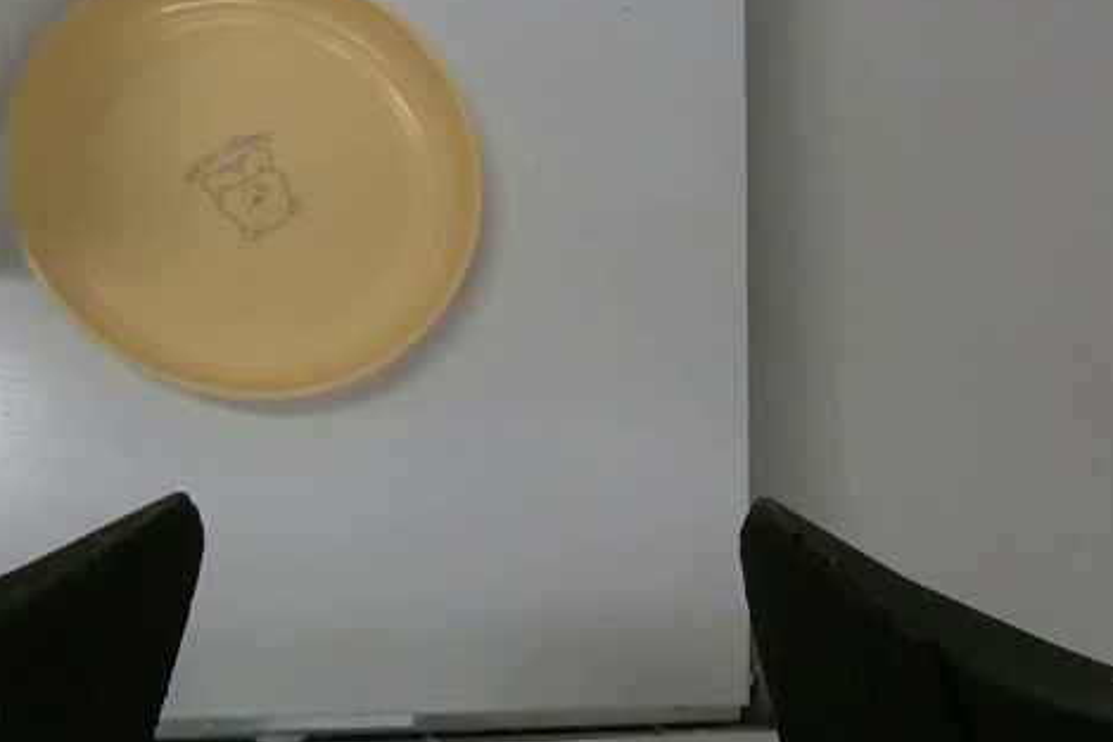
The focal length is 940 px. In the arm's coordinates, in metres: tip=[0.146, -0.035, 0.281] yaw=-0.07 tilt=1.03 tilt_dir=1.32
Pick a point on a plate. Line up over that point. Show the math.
Plate: at (250, 176)
Going straight down, the gripper lands at: (315, 515)
Offset right in the image: about -0.034 m
Offset up in the image: about 0.149 m
Image right, in the arm's axes = (cos(yaw), sin(yaw)) = (cos(-0.07), sin(-0.07)) = (0.998, -0.070)
Image up, in the arm's axes = (-sin(yaw), cos(yaw)) = (0.070, 0.998)
Move = offset right * image right + offset up * image up = -0.034 * (0.998, -0.070) + 0.149 * (0.070, 0.998) = (-0.024, 0.151) m
New position = tip + move = (0.146, -0.035) + (-0.024, 0.151) = (0.122, 0.116) m
Length of the move = sqrt((-0.024)^2 + 0.151^2) = 0.153 m
Lined up before the move (within 0.02 m)? 0.153 >= 0.02, so no
